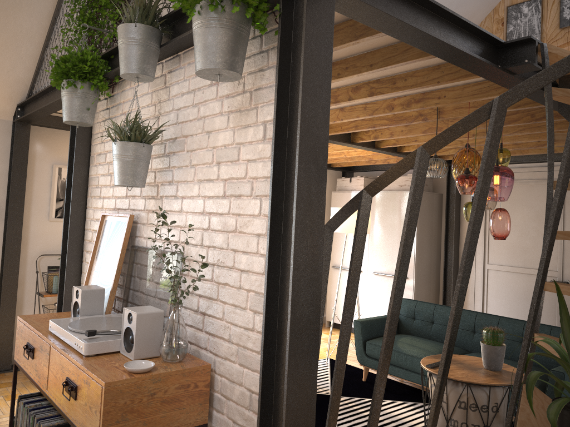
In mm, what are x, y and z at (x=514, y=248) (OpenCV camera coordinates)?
(2701, 662, 5802)

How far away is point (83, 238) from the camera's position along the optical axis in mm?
3288

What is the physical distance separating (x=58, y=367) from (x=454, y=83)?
9.09 feet

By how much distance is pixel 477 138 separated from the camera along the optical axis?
4469mm

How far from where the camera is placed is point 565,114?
2738mm

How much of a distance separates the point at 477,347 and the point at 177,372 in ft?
11.5

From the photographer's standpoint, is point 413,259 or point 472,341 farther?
point 413,259

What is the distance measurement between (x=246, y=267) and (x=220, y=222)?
261mm

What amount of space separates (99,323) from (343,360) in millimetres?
1172

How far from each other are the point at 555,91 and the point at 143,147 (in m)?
1.97

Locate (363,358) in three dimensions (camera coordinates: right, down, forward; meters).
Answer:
(0.76, 1.63, 4.82)

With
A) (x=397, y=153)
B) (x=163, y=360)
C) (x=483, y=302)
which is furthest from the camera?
(x=483, y=302)

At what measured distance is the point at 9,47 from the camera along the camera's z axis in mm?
4218

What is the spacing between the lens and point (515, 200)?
5.83m

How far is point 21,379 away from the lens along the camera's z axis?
4.42 m

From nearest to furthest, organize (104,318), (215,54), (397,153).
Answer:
(215,54)
(104,318)
(397,153)

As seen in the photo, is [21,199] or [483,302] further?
[483,302]

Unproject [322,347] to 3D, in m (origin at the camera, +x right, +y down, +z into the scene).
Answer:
(0.46, 1.91, 6.06)

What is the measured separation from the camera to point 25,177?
471cm

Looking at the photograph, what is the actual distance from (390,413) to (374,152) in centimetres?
268

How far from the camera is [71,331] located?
2.14 meters

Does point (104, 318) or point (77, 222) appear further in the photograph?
point (77, 222)

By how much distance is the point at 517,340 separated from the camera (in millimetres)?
4277
